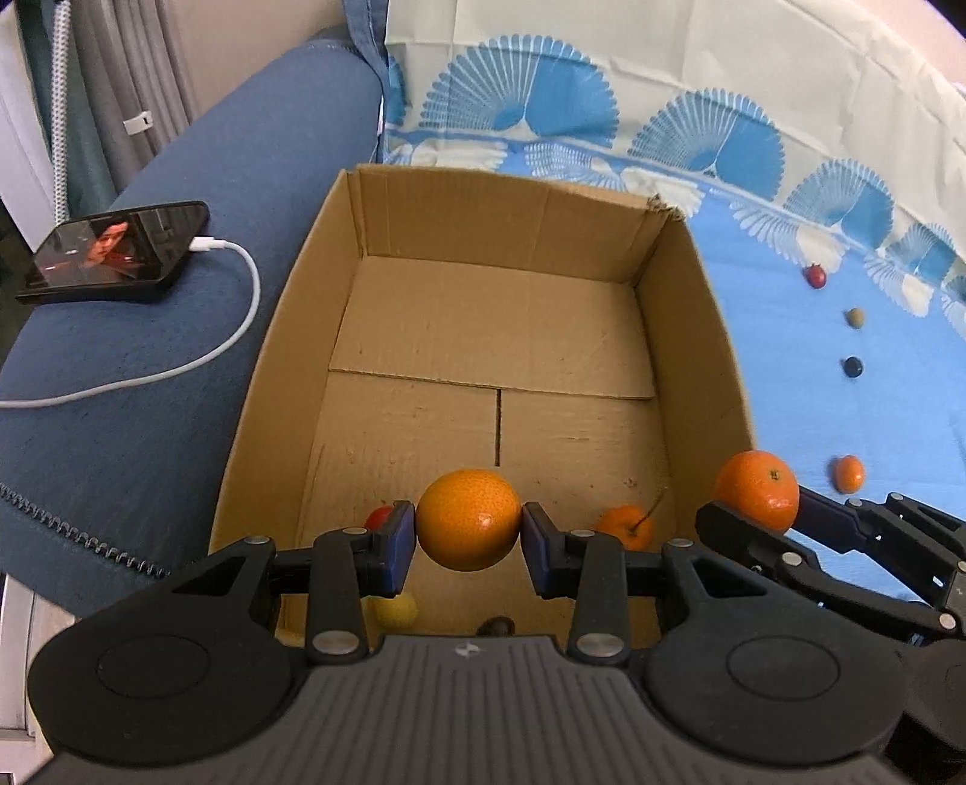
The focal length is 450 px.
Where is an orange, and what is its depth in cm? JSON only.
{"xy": [468, 519], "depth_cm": 13.0}
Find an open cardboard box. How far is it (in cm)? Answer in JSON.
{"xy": [374, 223], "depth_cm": 36.4}
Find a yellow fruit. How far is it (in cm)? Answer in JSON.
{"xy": [395, 611], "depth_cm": 24.3}
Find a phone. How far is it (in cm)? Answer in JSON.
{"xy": [115, 250], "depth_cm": 20.3}
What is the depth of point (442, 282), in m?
0.387
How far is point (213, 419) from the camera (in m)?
0.226
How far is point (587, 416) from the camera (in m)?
0.336
